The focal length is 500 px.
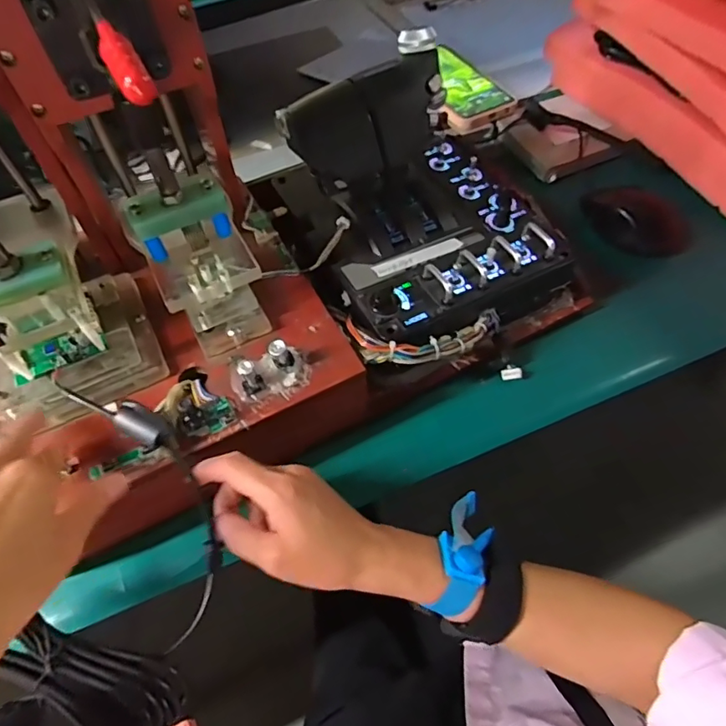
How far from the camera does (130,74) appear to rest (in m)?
0.206

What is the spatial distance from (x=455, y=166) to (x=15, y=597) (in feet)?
1.476

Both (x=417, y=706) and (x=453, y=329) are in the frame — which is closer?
(x=453, y=329)

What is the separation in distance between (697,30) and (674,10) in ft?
0.104

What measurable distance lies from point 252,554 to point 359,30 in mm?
756

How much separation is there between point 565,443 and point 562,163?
0.950 m

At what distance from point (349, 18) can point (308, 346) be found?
65.6 centimetres

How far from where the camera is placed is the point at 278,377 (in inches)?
13.29

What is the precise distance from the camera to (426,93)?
0.421 metres

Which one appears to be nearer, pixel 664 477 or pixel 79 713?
pixel 79 713

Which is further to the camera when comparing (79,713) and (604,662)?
(604,662)

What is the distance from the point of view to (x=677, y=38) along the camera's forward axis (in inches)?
18.80

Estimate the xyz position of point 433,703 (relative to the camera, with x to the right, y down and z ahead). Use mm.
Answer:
(66, 320, 473)

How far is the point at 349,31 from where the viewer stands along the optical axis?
744 millimetres

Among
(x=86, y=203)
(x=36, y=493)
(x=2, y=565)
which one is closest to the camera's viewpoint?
(x=2, y=565)

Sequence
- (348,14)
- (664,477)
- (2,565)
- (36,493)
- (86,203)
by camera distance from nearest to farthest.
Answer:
(2,565)
(36,493)
(86,203)
(348,14)
(664,477)

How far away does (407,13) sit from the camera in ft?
2.540

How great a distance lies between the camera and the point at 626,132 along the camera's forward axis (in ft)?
1.896

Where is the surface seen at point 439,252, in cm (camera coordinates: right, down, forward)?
(6.3, -9.1, 41.2)

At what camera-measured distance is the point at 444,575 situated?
296 mm

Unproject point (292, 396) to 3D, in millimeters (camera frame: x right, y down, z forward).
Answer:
(-47, 22, 332)

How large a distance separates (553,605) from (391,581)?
109 mm

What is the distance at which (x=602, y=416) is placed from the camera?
1.267 m
